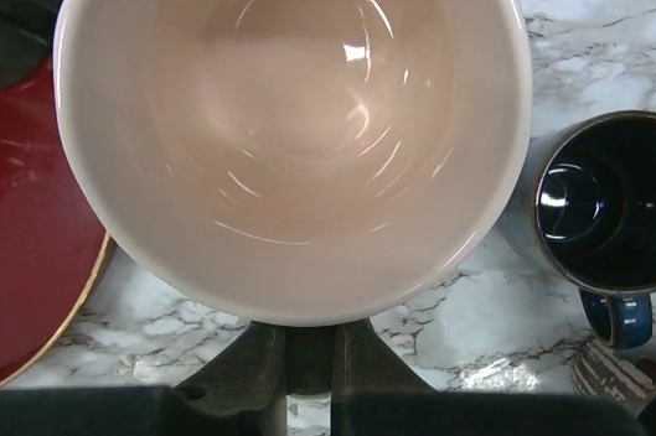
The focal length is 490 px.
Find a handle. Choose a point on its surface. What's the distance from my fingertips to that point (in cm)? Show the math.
Where the fingertips would meet: pixel (318, 303), depth ≈ 14.9 cm
Handle: pixel (620, 320), depth ≈ 17.5 cm
Forward = object depth - fingertip depth = 17.5 - 14.9 = 2.6 cm
Right of the fingertips ≈ 10.9 cm
Down from the fingertips ≈ 1.0 cm
Distance = √(forward² + right² + down²) = √(2.6² + 10.9² + 1.0²) = 11.3 cm
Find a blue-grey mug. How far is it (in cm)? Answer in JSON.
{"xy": [616, 206], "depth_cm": 21.7}
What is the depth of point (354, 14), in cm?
13.2
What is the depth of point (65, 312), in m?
0.272
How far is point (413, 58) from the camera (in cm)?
12.8
